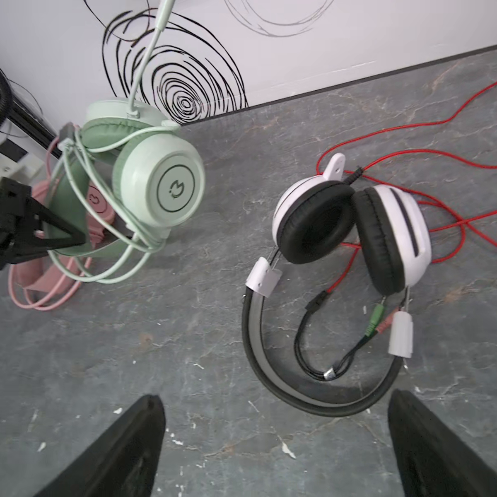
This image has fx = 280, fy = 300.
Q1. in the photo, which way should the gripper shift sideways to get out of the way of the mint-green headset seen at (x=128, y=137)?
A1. right

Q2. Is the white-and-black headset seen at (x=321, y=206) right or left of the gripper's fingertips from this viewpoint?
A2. right

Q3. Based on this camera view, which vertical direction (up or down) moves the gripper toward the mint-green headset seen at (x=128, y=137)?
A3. up

